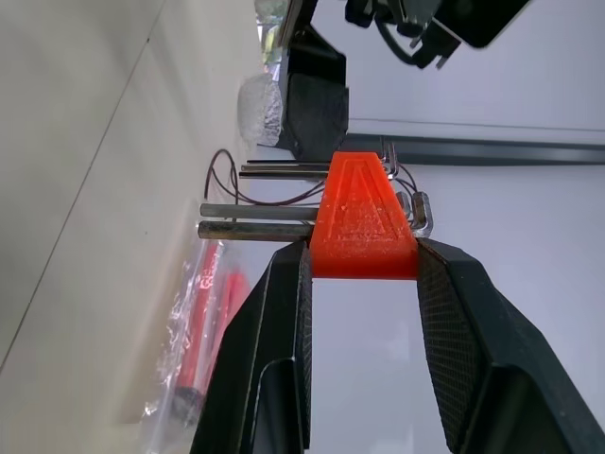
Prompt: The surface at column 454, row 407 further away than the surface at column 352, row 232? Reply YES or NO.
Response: NO

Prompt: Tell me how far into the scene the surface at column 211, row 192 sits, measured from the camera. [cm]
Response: 50.1 cm

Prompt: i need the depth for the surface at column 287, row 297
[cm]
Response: 7.1 cm

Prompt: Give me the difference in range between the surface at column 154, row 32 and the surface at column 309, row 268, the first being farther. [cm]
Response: 22.4 cm

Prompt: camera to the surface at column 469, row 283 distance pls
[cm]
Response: 7.1 cm

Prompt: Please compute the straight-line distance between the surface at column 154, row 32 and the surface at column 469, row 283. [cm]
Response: 33.5 cm

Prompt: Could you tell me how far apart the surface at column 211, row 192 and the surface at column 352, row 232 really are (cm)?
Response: 42.3 cm

